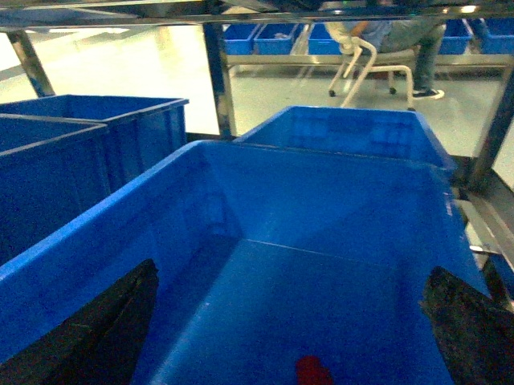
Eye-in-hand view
Which one is less far from the gripper tips: the red block near (313, 372) or the blue box near (193, 152)? Go with the red block.
